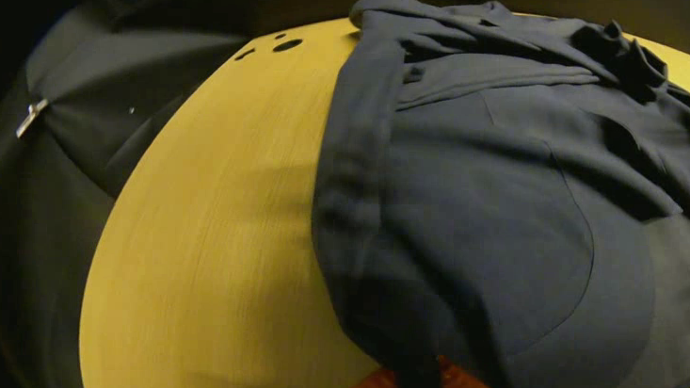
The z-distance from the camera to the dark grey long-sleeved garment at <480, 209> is 164 millimetres.
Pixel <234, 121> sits 331 millimetres from the camera.
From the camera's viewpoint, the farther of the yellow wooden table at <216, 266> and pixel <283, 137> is pixel <283, 137>.
